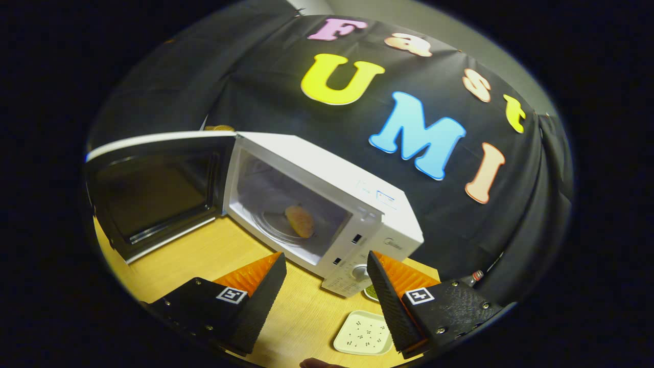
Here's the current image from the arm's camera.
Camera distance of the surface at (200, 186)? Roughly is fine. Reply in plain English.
As far as I can tell, the surface at (200, 186) is 27 cm from the camera.

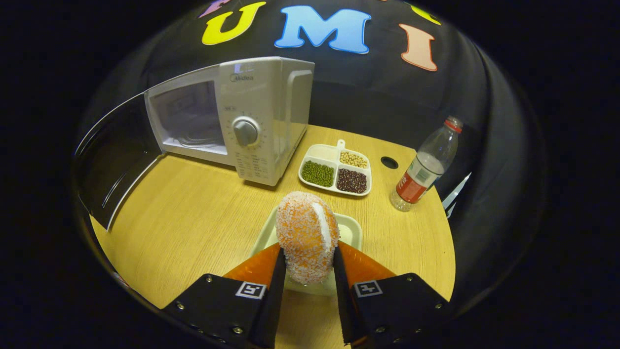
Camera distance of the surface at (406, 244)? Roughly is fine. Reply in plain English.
As far as I can tell, the surface at (406, 244) is 22 cm from the camera.

